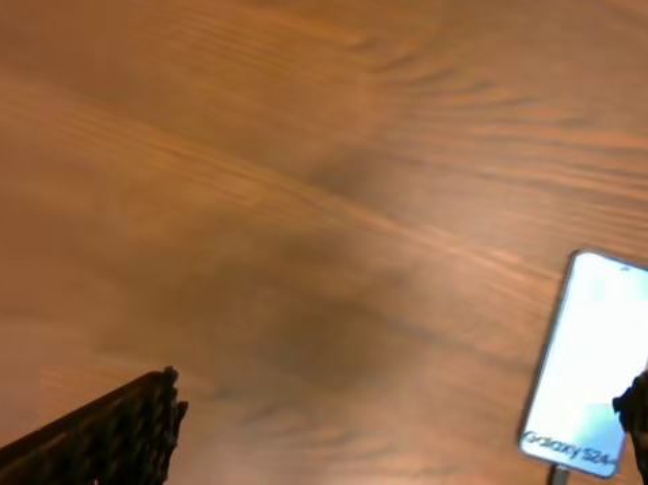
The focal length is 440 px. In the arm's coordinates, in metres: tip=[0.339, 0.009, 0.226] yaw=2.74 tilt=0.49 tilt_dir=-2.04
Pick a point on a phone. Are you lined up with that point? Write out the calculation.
Phone: at (612, 306)
Where the gripper would land: (375, 299)
Offset right in the picture ≈ 0.175 m
Offset up in the picture ≈ -0.004 m
Picture right, in the arm's axes = (cos(yaw), sin(yaw)) = (cos(2.74), sin(2.74)) = (-0.920, 0.391)
Picture up, in the arm's axes = (-sin(yaw), cos(yaw)) = (-0.391, -0.920)
Move = offset right * picture right + offset up * picture up = 0.175 * (-0.920, 0.391) + (-0.004) * (-0.391, -0.920) = (-0.159, 0.072) m
New position = tip + move = (0.339, 0.009) + (-0.159, 0.072) = (0.180, 0.081) m
Distance to move = sqrt((-0.159)^2 + 0.072^2) = 0.175 m
Lined up (within 0.02 m)? 0.175 >= 0.02, so no
